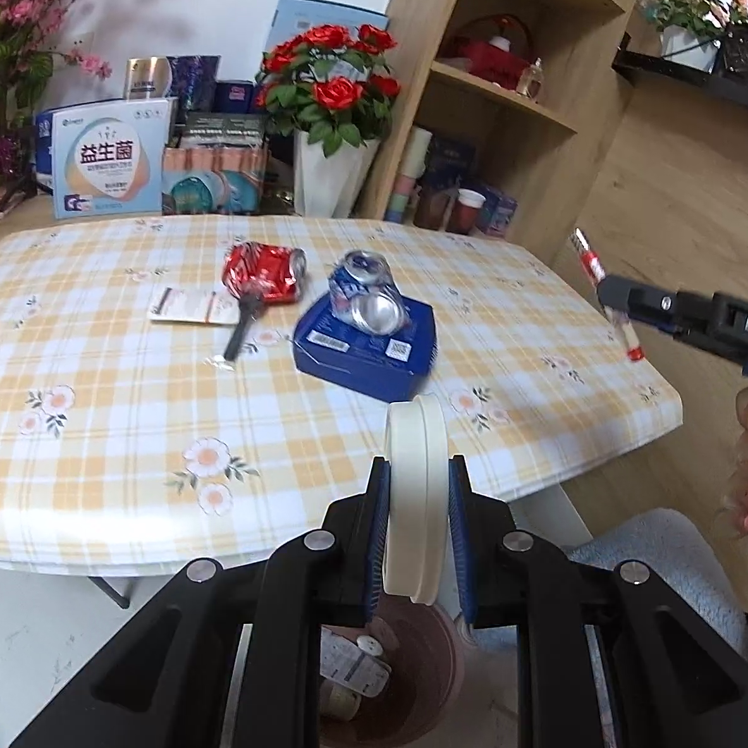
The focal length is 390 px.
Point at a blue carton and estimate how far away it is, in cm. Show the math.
Position in the image: (365, 351)
Opposite edges: (300, 317), (434, 362)
Span in pixels = √((434 − 300)² + (362 − 317)²) = 141 px
True span ≈ 14.5 cm
Distance from the camera = focal length × true span / span in pixels = 390 × 14.5 / 141 = 40.1 cm
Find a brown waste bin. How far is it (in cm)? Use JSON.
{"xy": [432, 661], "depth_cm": 44.8}
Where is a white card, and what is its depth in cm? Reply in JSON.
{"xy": [191, 307], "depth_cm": 38.5}
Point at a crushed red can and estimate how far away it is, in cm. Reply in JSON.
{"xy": [267, 269], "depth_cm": 45.1}
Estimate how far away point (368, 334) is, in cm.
40.0
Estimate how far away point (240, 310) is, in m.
0.405
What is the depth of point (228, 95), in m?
0.657
